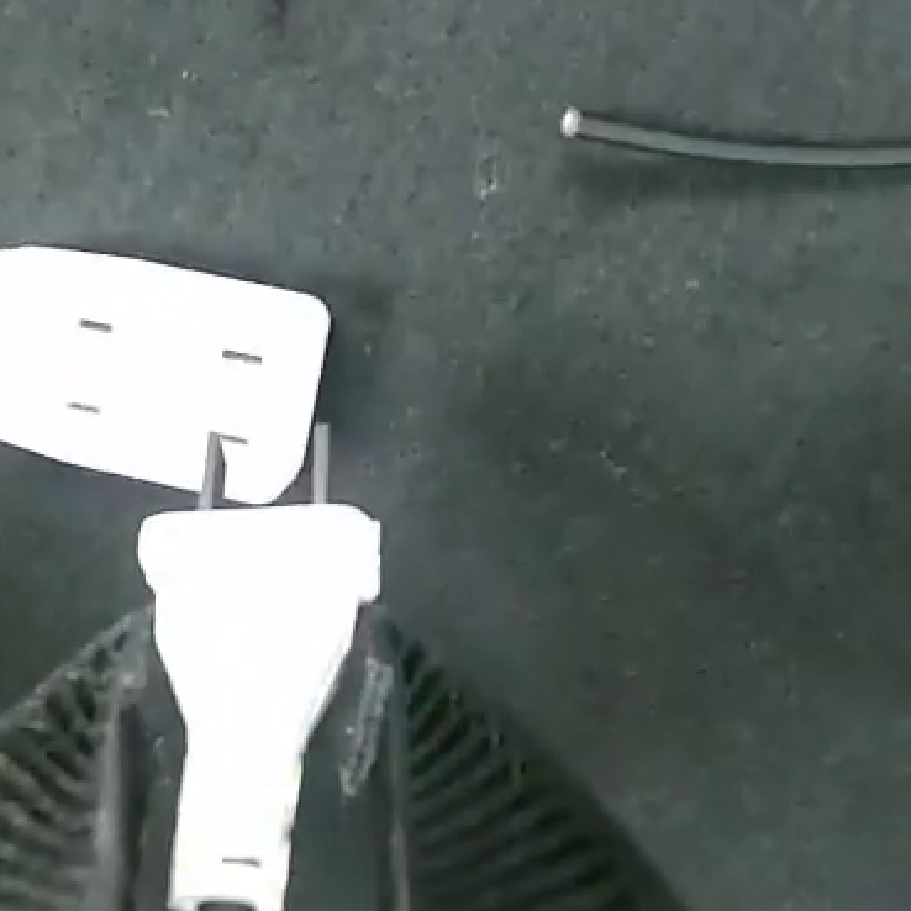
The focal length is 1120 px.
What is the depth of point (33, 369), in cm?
16.4
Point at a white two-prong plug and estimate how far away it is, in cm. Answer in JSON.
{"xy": [260, 603], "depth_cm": 11.7}
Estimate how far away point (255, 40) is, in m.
0.163
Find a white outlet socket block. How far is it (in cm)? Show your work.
Pixel: (146, 366)
Edge pixels: (106, 471), (149, 264)
Span in pixels = sqrt((149 - 106)^2 + (471 - 264)^2) = 211 px
Physical span: about 3.1 cm
Distance from the camera = focal length * physical span / span in pixels = 1120 * 3.1 / 211 = 16.5 cm
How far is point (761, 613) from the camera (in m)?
0.183
